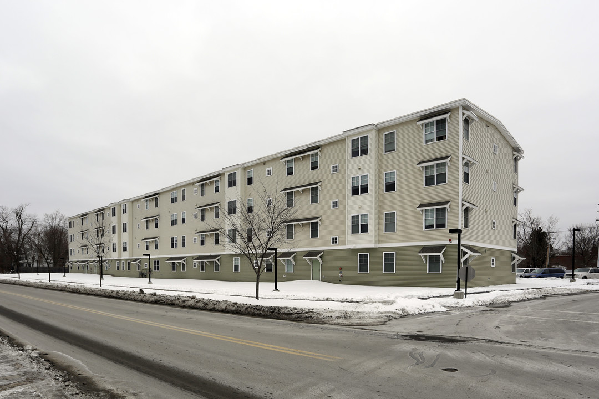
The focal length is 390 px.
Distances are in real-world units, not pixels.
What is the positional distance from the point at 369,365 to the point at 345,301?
11.8m

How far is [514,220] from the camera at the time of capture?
35219 millimetres

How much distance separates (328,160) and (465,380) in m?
28.9

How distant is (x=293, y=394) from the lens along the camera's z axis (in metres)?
5.81

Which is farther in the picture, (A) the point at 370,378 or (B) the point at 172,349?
(B) the point at 172,349

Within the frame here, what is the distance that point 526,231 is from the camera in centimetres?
7131

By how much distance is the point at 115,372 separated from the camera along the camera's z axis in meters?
7.36

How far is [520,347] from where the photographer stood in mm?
9117

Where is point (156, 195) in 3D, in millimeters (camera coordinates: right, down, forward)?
(-20999, -530, 57250)

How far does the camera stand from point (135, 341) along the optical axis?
10.2 meters

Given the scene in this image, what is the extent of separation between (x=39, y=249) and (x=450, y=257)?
82.8 metres

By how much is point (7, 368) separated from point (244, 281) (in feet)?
109

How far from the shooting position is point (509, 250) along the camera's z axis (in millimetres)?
34219

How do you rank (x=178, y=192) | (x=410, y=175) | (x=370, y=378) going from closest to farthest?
1. (x=370, y=378)
2. (x=410, y=175)
3. (x=178, y=192)

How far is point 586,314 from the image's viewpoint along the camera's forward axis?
49.8 feet

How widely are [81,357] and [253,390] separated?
194 inches

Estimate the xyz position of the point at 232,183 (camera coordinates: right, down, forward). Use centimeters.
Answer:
(-754, -185, 4394)

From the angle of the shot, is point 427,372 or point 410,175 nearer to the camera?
point 427,372

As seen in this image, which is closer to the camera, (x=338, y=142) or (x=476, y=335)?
(x=476, y=335)

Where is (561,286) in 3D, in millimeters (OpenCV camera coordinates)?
(21180, 7015, 31469)

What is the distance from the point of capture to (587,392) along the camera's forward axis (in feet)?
19.0

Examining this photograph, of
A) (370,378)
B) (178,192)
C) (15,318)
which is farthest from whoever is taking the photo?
(178,192)

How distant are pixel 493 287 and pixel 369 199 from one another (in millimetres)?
10780
